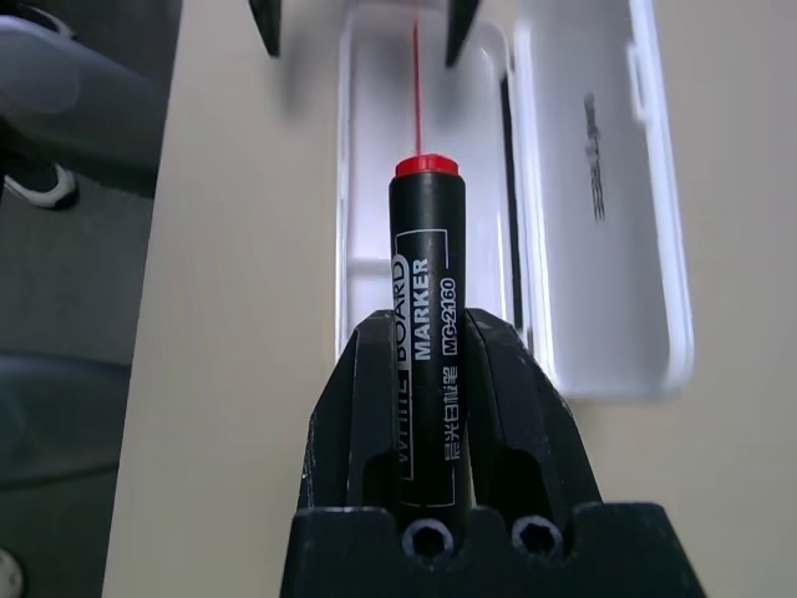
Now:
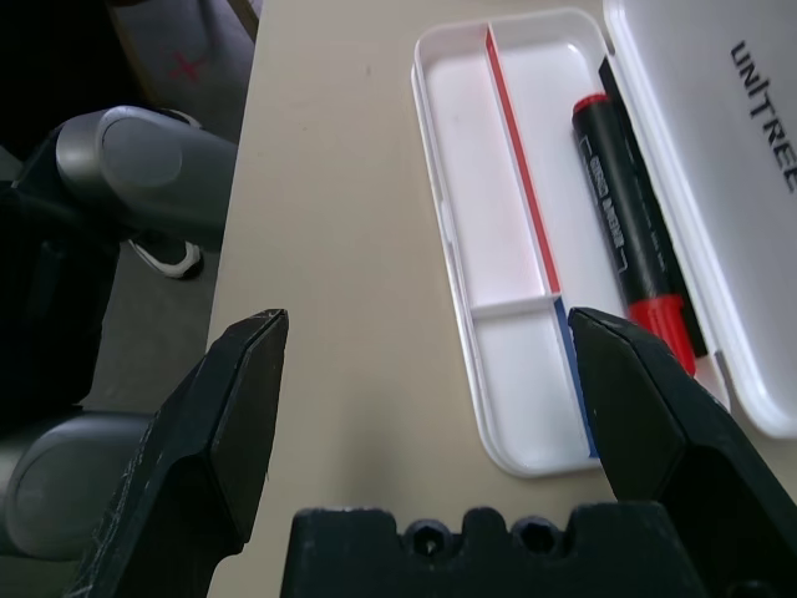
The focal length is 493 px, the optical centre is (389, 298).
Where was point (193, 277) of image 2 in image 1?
[66, 208]
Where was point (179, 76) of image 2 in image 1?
out of view
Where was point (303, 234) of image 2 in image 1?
[237, 188]
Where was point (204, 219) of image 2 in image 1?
[108, 154]
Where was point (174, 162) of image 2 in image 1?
[73, 88]
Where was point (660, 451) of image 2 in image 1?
on the gripper
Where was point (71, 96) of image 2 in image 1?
out of view
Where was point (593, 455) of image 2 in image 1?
hidden
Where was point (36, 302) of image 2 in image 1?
out of view
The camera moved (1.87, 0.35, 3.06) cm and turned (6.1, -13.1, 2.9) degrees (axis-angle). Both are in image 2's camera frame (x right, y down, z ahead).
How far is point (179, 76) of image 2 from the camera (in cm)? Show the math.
Match in image 1: out of view, so can't triangulate
Depth ≈ 115.5 cm
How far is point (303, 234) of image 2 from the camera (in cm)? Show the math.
Match in image 1: (237, 188)
Lens distortion: small
With the camera's turn undone = (237, 188) rotated by (-6.1, 13.1, -2.9) degrees = (352, 250)
Disparity in x = 352 − 303 = 49 px
Pixels from centre = 352 − 389 = -37 px
Depth = (focal length × move right − pixels from centre × move ahead) / disparity = (493 × 1.87 − (-37) × 3.06) / 49 = (921.91 − (-113.22)) / 49 = 1035.13 / 49 = 21.1 cm
